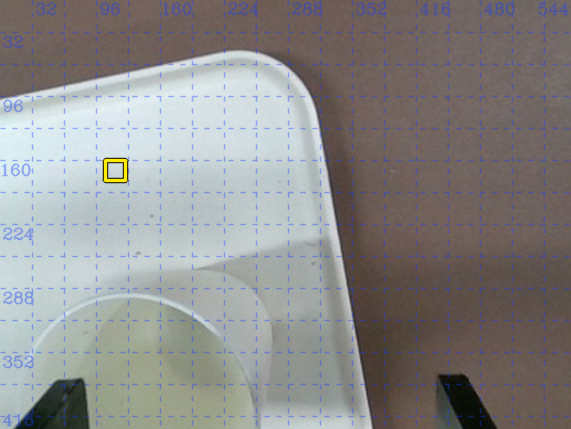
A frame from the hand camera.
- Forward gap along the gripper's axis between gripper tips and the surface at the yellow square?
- roughly 10.5 cm
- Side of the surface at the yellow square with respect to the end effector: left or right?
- left
